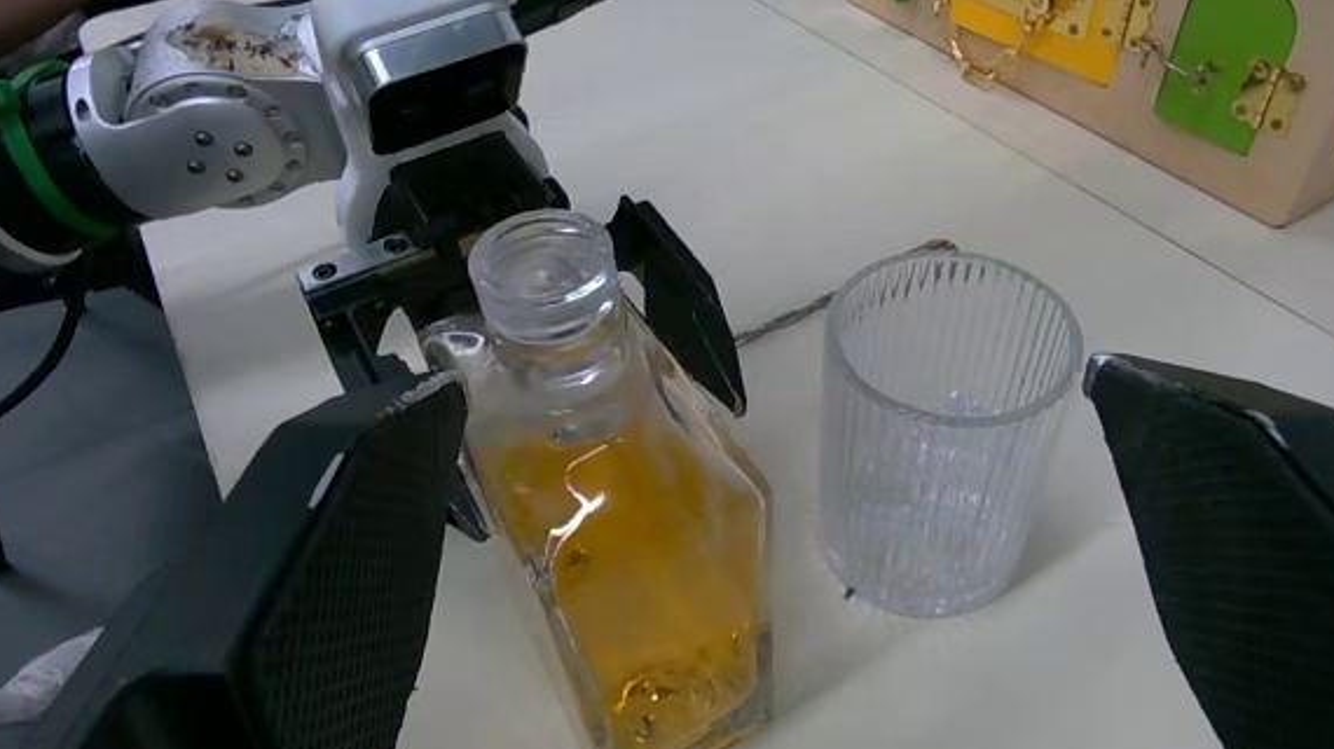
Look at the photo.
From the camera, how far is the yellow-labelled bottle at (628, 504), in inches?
7.4
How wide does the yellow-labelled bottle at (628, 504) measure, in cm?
5.2
